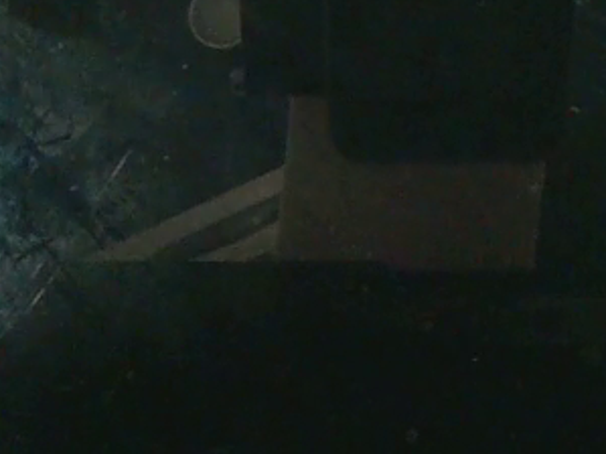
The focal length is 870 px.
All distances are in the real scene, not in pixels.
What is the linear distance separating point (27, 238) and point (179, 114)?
2.0cm

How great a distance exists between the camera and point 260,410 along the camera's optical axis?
0.092 meters

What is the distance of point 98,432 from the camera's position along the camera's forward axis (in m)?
0.094

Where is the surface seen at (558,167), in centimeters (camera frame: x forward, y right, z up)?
(8.5, 2.5, 0.6)

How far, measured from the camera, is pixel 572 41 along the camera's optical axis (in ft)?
0.269

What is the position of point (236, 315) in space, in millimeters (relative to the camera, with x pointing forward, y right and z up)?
(90, -7, -9)

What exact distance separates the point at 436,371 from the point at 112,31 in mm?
47

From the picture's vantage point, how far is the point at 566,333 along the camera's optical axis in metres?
0.088

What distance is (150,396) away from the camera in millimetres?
93

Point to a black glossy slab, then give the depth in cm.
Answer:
[315,118], 8.5 cm

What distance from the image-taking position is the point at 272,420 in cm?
9.2

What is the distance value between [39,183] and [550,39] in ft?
0.172

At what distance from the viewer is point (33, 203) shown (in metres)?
0.090

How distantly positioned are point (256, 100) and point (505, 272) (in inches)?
1.19

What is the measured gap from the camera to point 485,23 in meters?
0.082
